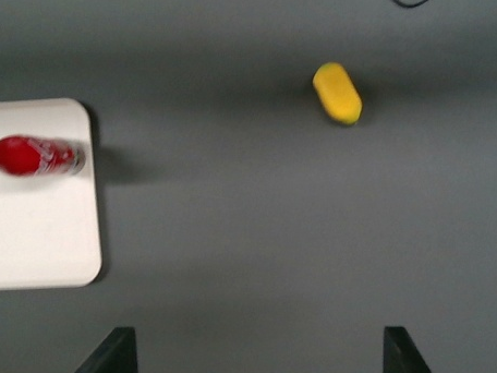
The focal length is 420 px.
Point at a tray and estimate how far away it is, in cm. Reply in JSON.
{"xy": [5, 239], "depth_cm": 61.1}
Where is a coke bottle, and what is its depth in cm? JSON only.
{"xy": [22, 156], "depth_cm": 47.8}
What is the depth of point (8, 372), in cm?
62.2
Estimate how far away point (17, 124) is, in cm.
60.1
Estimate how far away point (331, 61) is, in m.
0.588
